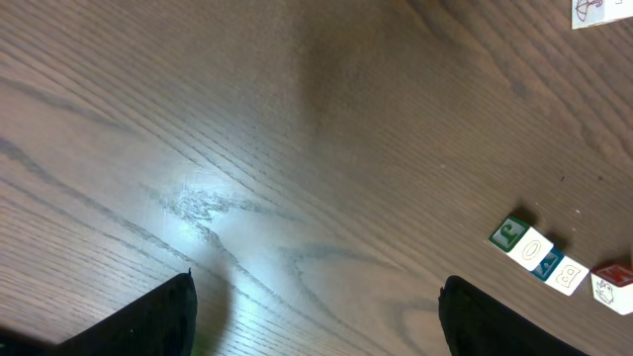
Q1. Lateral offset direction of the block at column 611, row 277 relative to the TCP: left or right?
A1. right

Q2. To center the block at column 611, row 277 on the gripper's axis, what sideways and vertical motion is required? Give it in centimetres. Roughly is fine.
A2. It's 28 cm to the right and 14 cm down in the gripper's frame.

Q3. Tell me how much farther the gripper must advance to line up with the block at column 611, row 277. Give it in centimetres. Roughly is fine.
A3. Roughly 16 cm ahead of the tips.

